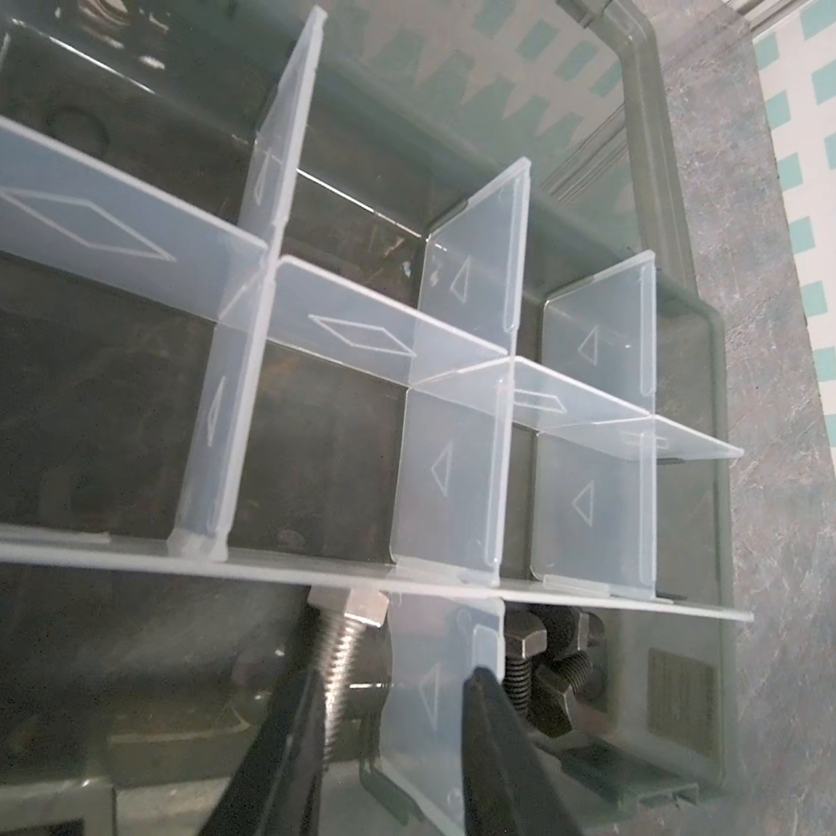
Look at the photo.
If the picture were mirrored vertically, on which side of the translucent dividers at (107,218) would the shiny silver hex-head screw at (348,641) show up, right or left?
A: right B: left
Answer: A
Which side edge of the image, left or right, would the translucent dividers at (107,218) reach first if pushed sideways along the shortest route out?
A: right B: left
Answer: B
